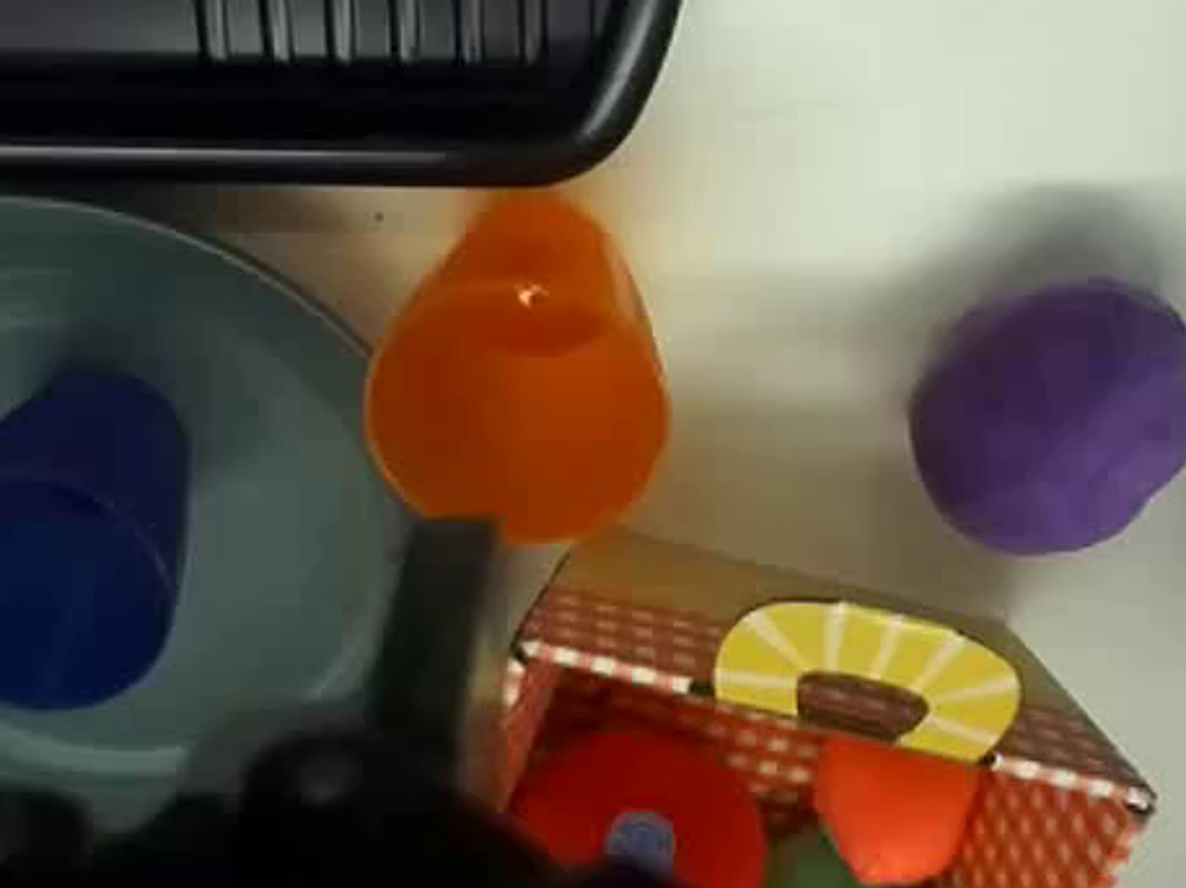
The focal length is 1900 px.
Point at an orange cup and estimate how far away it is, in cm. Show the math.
Position in the image: (511, 379)
Endpoints: (423, 513), (628, 276)
Apparent span = √((628 − 423)² + (513 − 276)²) = 313 px
Real span ≈ 8.3 cm
Distance from the camera = focal length × real span ÷ apparent span = 1900 × 8.3 ÷ 313 = 50.4 cm
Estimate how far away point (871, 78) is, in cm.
52.3
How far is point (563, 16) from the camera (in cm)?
51.4
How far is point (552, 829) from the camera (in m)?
0.564
